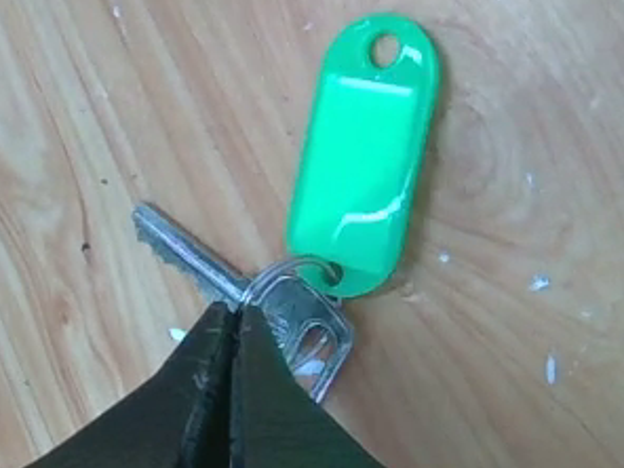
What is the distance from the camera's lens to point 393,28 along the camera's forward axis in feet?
0.495

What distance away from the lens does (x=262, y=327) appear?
132 millimetres

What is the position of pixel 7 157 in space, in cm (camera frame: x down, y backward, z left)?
(-1.7, -19.4, 6.7)

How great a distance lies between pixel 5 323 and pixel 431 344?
9.7 cm

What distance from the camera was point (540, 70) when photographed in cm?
14.6

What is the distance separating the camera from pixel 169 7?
174 mm

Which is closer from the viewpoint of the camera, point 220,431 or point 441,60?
point 220,431

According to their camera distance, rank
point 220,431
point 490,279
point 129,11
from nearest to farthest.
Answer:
point 220,431 < point 490,279 < point 129,11

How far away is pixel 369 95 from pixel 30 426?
107mm

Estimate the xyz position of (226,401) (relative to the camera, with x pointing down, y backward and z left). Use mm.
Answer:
(19, -103, 10)

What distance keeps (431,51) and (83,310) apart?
0.298 ft

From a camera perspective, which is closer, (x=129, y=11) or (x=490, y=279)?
(x=490, y=279)

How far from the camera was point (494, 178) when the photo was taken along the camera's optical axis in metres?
0.151

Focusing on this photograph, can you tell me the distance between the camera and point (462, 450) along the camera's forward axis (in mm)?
156

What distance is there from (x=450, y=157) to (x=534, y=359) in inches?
1.41

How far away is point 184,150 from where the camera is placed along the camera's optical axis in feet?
0.576

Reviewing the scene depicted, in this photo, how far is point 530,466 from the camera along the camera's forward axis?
0.498 feet

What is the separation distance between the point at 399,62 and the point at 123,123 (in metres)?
0.061

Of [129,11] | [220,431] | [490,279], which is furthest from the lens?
[129,11]

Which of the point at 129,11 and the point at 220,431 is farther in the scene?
the point at 129,11

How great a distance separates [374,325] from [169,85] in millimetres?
61

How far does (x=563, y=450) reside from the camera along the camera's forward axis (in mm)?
149

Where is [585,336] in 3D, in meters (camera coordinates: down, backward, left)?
(0.016, -0.146, -0.043)
